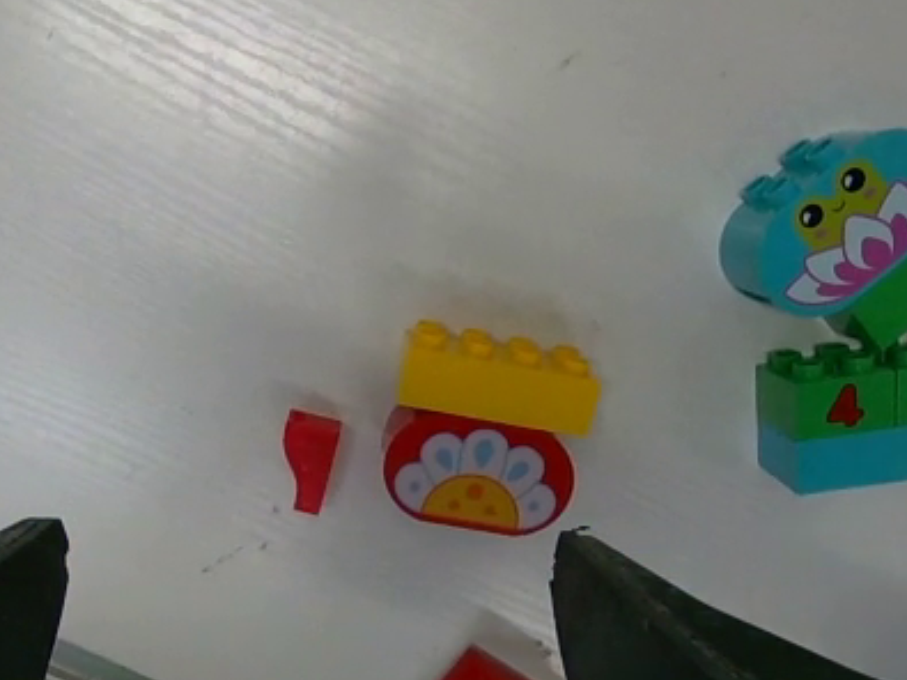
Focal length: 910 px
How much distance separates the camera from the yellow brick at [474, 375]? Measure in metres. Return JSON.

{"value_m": 0.289}

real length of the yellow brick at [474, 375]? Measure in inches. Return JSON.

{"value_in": 2.5}

